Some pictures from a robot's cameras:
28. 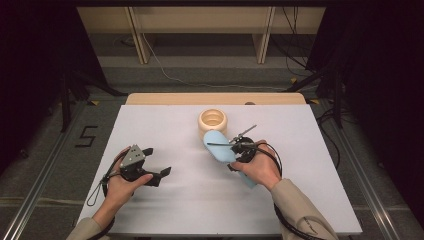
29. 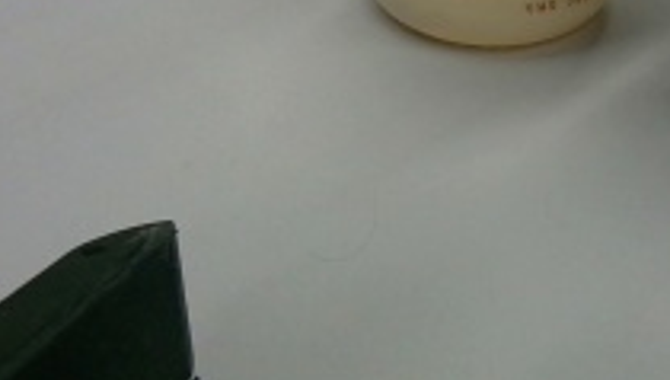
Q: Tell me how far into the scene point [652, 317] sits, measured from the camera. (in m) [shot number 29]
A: Roughly 0.17 m.
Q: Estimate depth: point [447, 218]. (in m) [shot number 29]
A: Roughly 0.21 m.
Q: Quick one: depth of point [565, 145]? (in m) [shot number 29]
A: Roughly 0.22 m.
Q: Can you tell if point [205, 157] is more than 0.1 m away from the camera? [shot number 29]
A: Yes.
